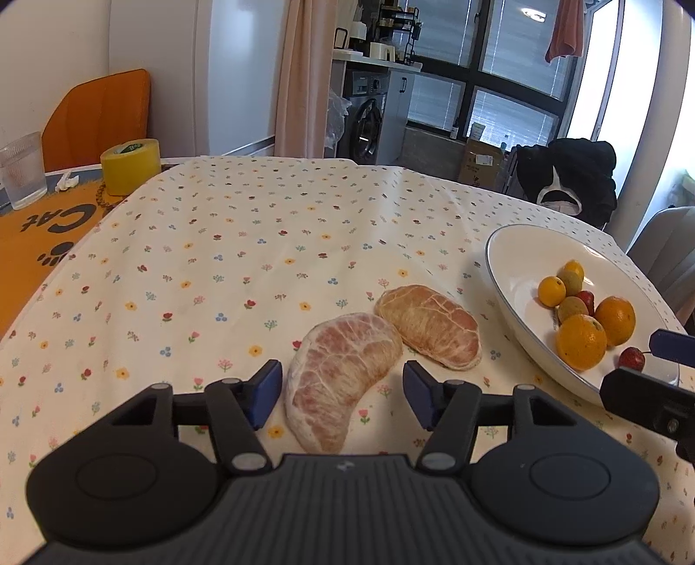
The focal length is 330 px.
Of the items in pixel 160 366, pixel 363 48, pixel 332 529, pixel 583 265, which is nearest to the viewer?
pixel 332 529

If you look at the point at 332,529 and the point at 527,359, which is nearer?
the point at 332,529

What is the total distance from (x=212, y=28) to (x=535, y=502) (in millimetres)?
942

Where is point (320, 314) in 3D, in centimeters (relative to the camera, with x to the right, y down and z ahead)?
(-1.5, 1.6, 20.5)

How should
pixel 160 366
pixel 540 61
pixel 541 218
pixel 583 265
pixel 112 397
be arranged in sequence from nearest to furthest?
pixel 112 397 < pixel 160 366 < pixel 583 265 < pixel 541 218 < pixel 540 61

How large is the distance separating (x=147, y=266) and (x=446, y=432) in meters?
0.219

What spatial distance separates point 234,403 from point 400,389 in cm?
10.8

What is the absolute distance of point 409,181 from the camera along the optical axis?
16.21 inches

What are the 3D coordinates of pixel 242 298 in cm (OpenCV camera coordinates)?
(-6.7, 0.5, 20.7)

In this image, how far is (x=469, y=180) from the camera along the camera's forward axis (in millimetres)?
2227

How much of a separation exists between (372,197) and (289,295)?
0.162m

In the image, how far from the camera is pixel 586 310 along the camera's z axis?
199 mm

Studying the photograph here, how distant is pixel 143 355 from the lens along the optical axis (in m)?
0.154

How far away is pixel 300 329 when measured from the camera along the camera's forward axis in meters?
0.193

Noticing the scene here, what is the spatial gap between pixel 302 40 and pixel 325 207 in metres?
0.938

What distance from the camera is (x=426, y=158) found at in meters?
2.537

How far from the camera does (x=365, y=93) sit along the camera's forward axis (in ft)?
4.913

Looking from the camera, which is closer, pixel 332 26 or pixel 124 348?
pixel 124 348

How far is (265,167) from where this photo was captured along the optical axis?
389 millimetres

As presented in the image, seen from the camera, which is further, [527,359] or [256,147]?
[256,147]

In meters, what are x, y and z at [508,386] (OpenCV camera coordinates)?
(0.101, 0.059, 0.176)

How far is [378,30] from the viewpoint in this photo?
2026 millimetres

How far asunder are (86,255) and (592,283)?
0.469 meters
